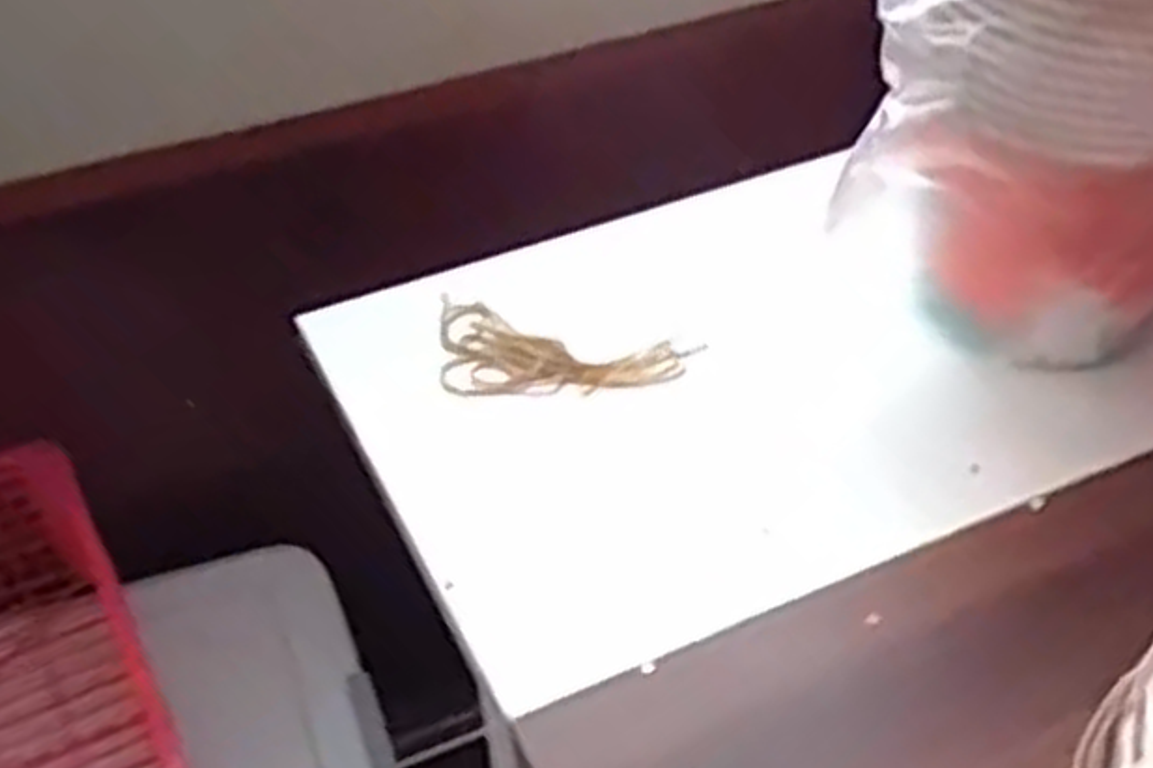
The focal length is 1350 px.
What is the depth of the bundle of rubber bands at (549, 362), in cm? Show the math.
Edges: (438, 318), (706, 349)
Actual size ≈ 13.8 cm
Size in the image = √((706 - 438)² + (349 - 318)²) = 270 px
Distance = focal length · actual size / size in the image = 1350 · 13.8 / 270 = 69.0 cm
